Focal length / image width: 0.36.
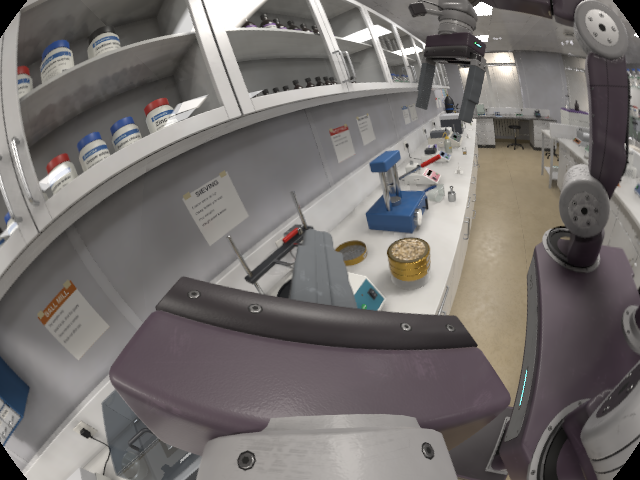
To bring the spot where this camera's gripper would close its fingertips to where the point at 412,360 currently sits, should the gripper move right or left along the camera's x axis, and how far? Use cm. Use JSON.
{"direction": "right", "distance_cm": 3.0}

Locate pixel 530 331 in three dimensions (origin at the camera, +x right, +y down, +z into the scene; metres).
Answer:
(0.327, 0.142, 0.226)

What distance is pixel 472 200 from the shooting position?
79.14 inches

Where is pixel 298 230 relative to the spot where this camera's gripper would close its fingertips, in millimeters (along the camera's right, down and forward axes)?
(-59, -31, 478)

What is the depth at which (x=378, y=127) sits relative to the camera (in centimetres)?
167.1

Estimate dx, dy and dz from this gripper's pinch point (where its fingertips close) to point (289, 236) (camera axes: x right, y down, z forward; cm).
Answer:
(-8.3, -1.3, 45.7)

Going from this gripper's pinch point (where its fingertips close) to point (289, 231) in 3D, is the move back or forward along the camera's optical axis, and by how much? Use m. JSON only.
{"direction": "forward", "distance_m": 0.511}

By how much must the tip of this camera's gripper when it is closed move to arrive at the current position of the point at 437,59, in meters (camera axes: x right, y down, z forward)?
(0.222, -0.339, 0.104)

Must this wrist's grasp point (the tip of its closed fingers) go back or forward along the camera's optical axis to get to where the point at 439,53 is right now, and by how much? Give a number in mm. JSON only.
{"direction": "forward", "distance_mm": 74}

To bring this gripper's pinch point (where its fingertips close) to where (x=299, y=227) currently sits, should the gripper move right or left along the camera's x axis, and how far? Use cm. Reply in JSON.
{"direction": "left", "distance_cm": 5.7}

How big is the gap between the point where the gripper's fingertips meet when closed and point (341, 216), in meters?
1.148

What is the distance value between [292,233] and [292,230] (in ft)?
0.148

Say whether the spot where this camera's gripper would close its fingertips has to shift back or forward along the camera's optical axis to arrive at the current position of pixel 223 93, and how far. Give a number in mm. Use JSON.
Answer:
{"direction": "forward", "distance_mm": 265}

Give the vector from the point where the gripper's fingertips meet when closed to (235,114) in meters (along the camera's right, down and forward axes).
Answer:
(-0.210, -0.320, 0.303)

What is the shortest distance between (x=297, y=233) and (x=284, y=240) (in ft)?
0.179

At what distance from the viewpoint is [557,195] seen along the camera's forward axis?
1932 millimetres

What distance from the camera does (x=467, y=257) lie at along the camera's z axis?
6.009ft

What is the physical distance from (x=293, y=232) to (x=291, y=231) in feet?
0.035

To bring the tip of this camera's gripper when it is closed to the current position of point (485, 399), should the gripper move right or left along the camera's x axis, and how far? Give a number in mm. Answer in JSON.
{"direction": "right", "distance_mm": 50}

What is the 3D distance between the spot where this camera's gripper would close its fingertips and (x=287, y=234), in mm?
530
